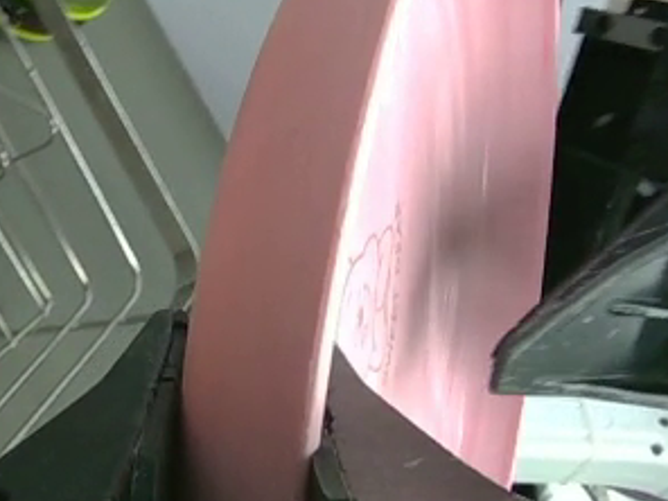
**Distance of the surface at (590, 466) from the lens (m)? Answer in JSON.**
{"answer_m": 0.528}

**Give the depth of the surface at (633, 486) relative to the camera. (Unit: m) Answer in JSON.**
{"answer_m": 0.555}

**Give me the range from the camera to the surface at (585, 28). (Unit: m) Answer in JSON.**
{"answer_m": 0.290}

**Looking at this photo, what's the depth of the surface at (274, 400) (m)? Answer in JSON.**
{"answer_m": 0.100}

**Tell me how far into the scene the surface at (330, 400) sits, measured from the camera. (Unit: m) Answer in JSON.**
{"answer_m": 0.103}

